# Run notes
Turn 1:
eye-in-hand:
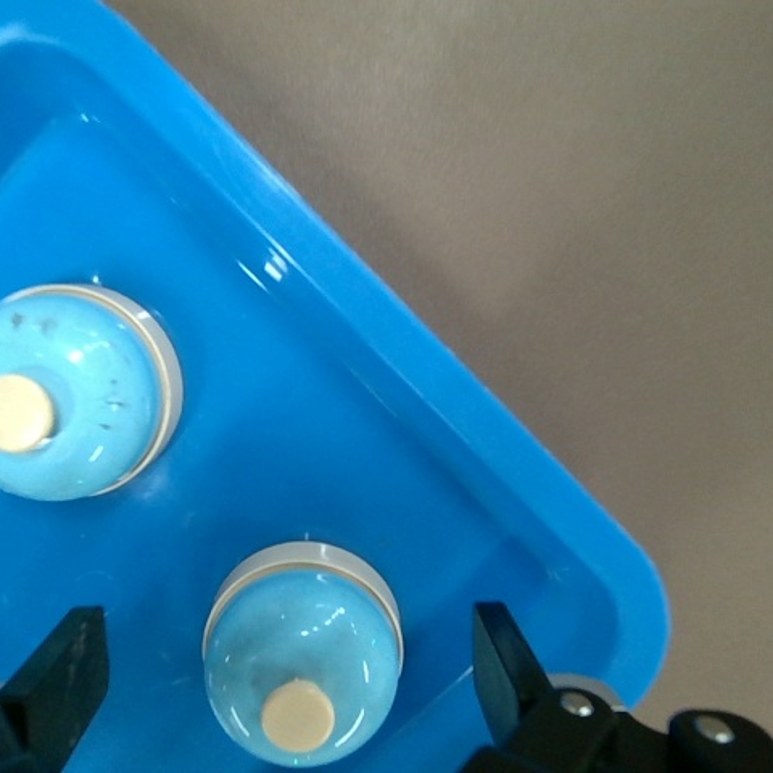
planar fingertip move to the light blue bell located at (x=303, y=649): 0.003 meters to the right; 0.014 meters down
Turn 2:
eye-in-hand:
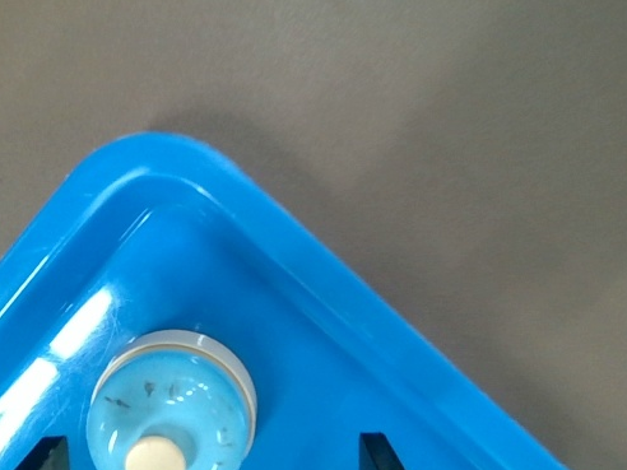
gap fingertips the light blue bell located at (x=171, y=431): 0.015 meters
